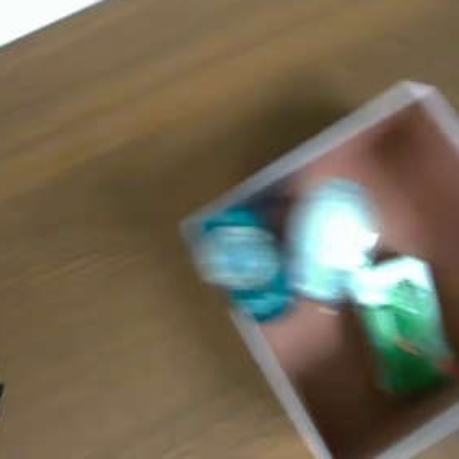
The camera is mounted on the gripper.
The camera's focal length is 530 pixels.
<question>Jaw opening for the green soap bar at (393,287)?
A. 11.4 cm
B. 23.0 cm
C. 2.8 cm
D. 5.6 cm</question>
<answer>D. 5.6 cm</answer>
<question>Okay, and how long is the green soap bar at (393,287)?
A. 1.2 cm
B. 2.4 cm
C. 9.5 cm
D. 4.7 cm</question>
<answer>C. 9.5 cm</answer>
